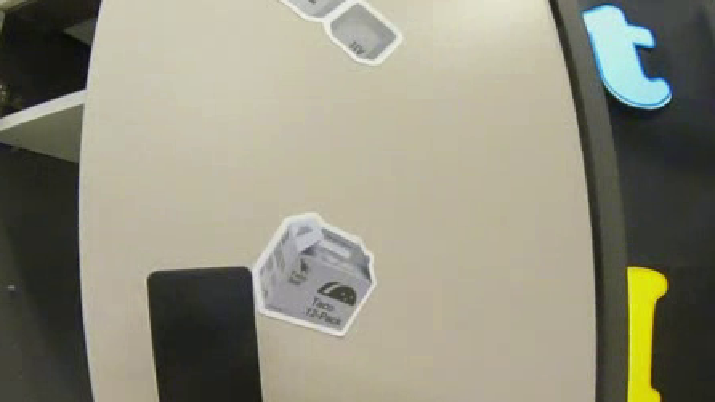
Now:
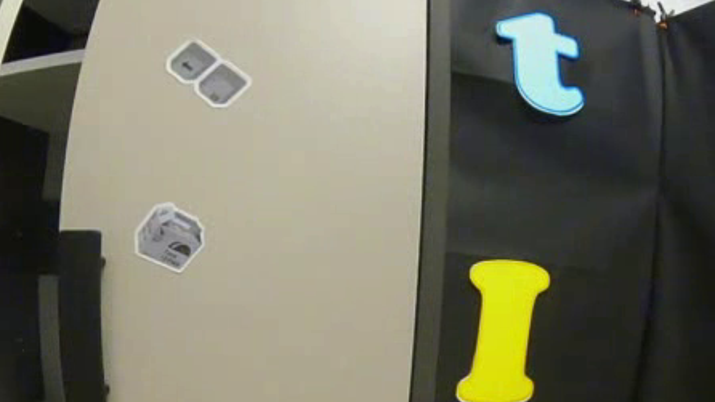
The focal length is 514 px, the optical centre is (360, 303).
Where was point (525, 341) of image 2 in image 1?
[649, 352]
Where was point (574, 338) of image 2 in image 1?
[695, 343]
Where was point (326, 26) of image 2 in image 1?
[451, 18]
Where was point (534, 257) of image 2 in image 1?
[649, 261]
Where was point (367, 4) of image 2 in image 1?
out of view
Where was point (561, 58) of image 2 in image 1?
[639, 49]
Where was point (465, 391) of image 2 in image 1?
out of view
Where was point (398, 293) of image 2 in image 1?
[587, 321]
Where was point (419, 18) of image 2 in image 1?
[549, 4]
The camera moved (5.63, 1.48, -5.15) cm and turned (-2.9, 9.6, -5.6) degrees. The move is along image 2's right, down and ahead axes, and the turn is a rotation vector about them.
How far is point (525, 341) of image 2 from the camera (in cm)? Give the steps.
Match in image 1: (649, 352)
Lens distortion: too large to triangulate
Estimated depth: about 100.1 cm
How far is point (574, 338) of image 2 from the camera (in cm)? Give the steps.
Match in image 1: (695, 343)
Lens distortion: too large to triangulate
Estimated depth: about 101.5 cm
